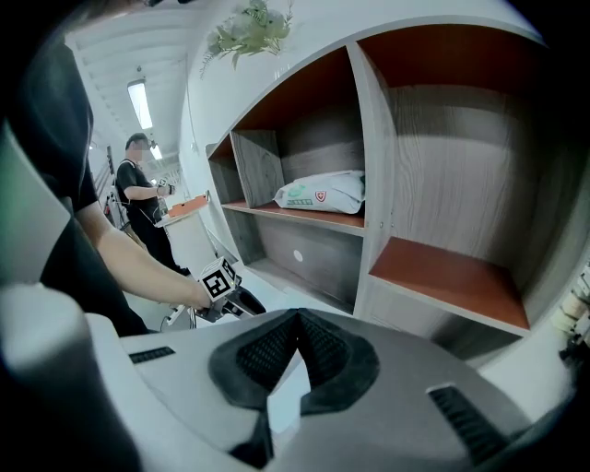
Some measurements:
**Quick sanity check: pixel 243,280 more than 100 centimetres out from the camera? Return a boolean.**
False

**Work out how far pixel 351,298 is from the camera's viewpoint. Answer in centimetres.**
About 41 centimetres

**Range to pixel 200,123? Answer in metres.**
About 0.79 metres

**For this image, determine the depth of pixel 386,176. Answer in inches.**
About 6 inches

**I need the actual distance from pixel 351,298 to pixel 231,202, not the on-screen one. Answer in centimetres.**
About 60 centimetres

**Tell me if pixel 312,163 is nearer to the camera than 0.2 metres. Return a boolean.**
False

